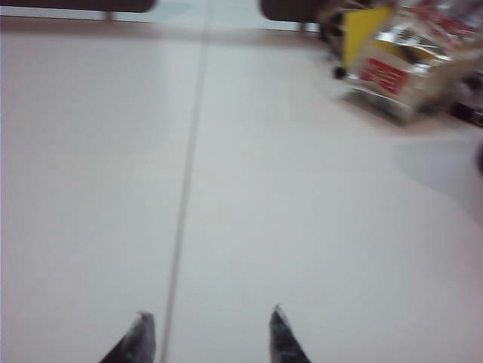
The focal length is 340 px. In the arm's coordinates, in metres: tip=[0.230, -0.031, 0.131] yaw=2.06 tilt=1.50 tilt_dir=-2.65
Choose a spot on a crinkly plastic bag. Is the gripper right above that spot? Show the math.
Crinkly plastic bag: at (408, 68)
Going straight down, the gripper lands: below the picture
Gap right in the picture ~ 0.204 m
Gap up in the picture ~ 0.374 m
Picture right, in the arm's axes = (cos(yaw), sin(yaw)) = (cos(2.06), sin(2.06)) = (-0.470, 0.883)
Picture up, in the arm's axes = (-sin(yaw), cos(yaw)) = (-0.883, -0.470)
Move = gap right * picture right + gap up * picture up = 0.204 * (-0.470, 0.883) + 0.374 * (-0.883, -0.470) = (-0.426, 0.004) m
Goal = tip + move = (0.230, -0.031) + (-0.426, 0.004) = (-0.196, -0.027) m
Distance to move = sqrt((-0.426)**2 + 0.004**2) = 0.426 m
Lined up (within 0.02 m)? 0.426 >= 0.02, so no
